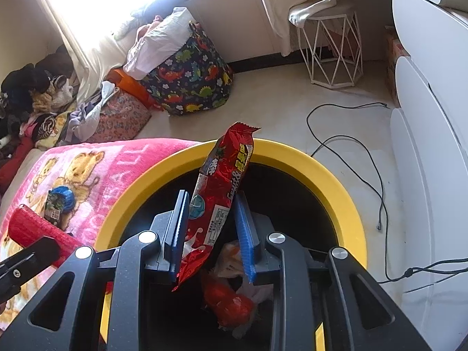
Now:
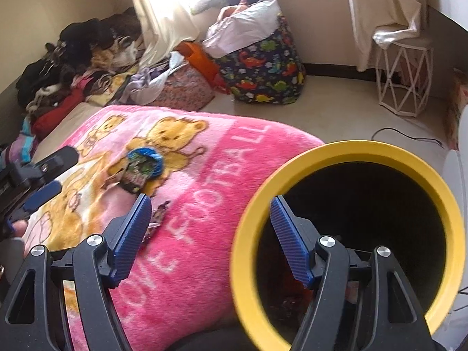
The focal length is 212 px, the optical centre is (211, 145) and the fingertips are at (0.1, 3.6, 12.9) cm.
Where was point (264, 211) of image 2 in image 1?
[115, 231]
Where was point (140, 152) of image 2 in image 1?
[54, 192]
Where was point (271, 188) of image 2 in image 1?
[120, 209]
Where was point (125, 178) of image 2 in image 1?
[46, 215]
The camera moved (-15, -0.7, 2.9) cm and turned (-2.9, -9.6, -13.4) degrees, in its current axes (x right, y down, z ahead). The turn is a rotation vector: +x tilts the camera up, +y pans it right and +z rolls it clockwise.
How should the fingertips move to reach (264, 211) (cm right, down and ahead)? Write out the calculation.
Match in image 1: (115, 231)
Lens distortion: too large to triangulate
Depth by eye: about 20.9 cm
Right of the camera: about 5.6 cm
Down from the camera: about 7.0 cm
From the fingertips = (right, down, depth) - fingertips = (5.6, 7.0, 20.9) - (0.1, 3.6, 12.9) = (5.5, 3.4, 8.0) cm
Would closing now pinch that exact spot? no
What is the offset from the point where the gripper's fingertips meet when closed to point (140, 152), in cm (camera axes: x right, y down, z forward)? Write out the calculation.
Match in image 1: (54, 192)
Lens distortion: too large to triangulate
Depth by eye: about 36.0 cm
Right of the camera: about -12.6 cm
Down from the camera: about 1.3 cm
From the fingertips = (right, down, depth) - fingertips = (-12.6, 1.3, 36.0) - (0.1, 3.6, 12.9) = (-12.7, -2.3, 23.1) cm
Would closing now pinch that exact spot? no
